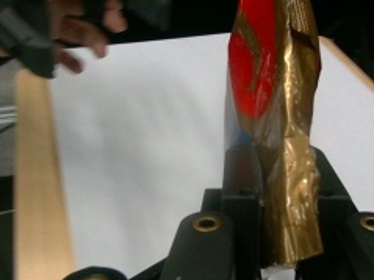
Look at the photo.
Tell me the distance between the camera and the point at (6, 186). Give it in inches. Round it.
~21 inches
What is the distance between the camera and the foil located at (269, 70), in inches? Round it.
~3 inches
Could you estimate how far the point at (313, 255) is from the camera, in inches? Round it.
~3 inches
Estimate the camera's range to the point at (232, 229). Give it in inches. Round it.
~3 inches
